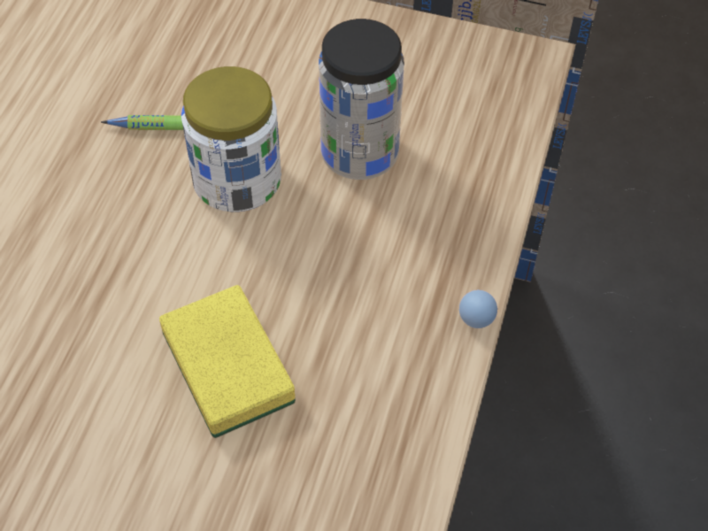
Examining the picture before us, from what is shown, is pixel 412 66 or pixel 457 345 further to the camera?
pixel 412 66

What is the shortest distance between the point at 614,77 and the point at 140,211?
127.1 cm

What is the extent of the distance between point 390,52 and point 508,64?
0.754 ft

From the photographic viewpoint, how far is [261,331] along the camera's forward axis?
957 mm

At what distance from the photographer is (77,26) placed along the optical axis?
47.05 inches

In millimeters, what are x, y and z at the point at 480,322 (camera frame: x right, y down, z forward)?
(106, 48, 970)

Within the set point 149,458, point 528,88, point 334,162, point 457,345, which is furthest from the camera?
point 528,88

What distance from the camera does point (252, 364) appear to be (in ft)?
3.08

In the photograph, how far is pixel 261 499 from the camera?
2.952 feet

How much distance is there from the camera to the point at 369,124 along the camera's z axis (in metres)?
1.01

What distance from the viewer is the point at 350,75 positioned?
3.174 ft

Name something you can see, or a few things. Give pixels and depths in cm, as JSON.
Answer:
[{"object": "sponge", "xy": [227, 360], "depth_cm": 94.1}]

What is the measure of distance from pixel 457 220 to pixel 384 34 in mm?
184

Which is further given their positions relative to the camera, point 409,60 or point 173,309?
point 409,60

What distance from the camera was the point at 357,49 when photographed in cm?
98.1

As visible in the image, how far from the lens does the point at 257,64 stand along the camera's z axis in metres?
1.17

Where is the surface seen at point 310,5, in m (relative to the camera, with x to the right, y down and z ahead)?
(-0.046, -0.274, 1.216)

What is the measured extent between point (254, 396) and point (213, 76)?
0.928ft
